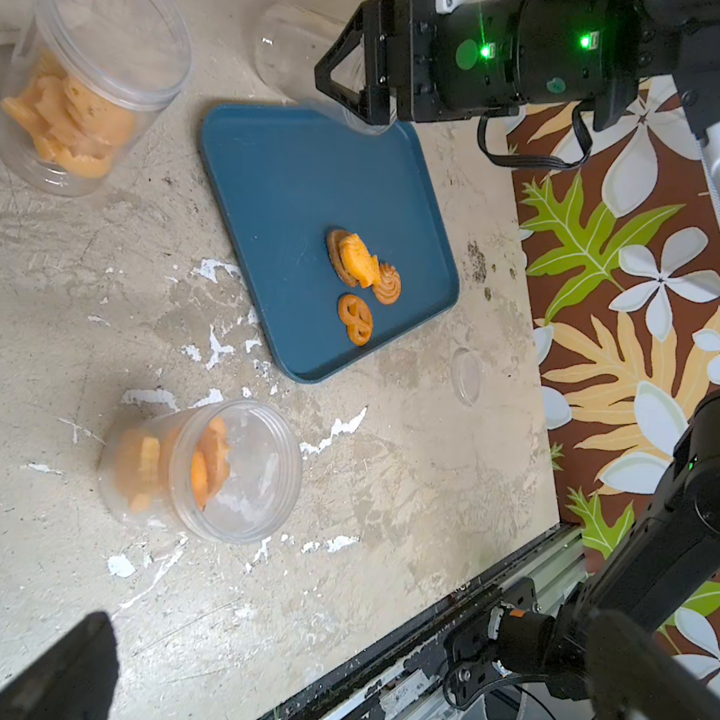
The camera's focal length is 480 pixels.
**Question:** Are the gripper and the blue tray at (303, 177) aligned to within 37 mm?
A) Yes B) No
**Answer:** B) No

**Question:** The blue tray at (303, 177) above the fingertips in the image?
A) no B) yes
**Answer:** B) yes

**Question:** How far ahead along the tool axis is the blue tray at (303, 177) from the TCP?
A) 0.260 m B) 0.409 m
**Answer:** B) 0.409 m

